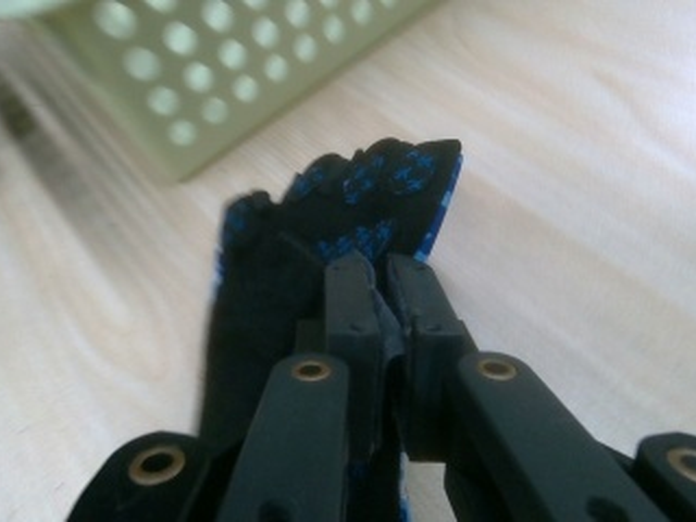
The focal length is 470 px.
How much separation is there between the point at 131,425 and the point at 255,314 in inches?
2.18

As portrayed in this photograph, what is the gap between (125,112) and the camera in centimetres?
15.5

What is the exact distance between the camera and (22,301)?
0.176 metres

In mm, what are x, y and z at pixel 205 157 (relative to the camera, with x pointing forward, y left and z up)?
(189, 58, 42)

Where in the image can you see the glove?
(305, 246)

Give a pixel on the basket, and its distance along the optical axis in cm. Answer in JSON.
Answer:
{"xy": [229, 66], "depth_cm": 16.9}

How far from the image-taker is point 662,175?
16.4 cm

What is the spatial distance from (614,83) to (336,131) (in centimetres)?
11.0

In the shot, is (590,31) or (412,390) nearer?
(412,390)

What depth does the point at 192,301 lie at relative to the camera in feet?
0.541

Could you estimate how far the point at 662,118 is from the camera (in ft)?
0.576

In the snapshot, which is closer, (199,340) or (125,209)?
(199,340)

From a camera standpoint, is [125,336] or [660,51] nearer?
[125,336]

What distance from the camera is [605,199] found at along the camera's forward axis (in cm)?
16.2

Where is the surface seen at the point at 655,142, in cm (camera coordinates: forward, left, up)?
(17.1, -10.9, 4.2)

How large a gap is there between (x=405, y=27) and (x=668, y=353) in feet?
0.566

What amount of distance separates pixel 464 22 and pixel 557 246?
0.123m

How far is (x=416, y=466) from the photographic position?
0.125 meters

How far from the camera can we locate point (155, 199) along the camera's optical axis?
19.2 centimetres
